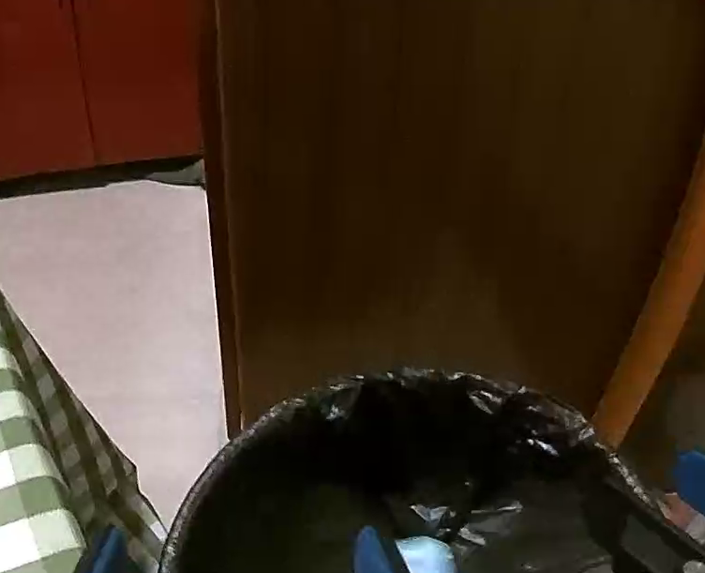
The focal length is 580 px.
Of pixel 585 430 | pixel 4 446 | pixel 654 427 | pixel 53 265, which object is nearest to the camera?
pixel 4 446

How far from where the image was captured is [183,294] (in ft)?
4.06

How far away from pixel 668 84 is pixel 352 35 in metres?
0.35

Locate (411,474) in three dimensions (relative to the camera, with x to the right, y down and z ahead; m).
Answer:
(0.032, 0.096, 0.290)

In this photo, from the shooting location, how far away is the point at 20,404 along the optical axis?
16.7 centimetres

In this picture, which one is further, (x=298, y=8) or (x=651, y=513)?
(x=298, y=8)

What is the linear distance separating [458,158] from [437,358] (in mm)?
270

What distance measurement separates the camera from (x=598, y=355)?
2.503 ft

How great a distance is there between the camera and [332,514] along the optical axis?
27.1 centimetres

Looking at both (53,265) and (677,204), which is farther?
(53,265)

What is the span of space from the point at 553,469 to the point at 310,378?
475mm

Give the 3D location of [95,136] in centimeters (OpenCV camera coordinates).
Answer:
(-72.0, -46.4, 153.2)

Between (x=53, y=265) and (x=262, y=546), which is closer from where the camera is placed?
(x=262, y=546)

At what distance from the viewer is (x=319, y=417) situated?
0.26 meters

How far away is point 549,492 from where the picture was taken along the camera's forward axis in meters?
0.27

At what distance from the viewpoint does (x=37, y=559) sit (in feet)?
0.40

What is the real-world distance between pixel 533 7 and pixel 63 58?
1.34 metres

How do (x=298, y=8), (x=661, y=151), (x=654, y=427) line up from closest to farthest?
1. (x=298, y=8)
2. (x=661, y=151)
3. (x=654, y=427)

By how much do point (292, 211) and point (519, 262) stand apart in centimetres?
26.9

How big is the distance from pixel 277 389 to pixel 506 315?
0.997 ft

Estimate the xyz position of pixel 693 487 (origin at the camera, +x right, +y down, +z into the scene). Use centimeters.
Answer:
(11.2, 5.6, 15.4)

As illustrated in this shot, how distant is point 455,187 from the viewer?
1.936 ft

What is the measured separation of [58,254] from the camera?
1333mm
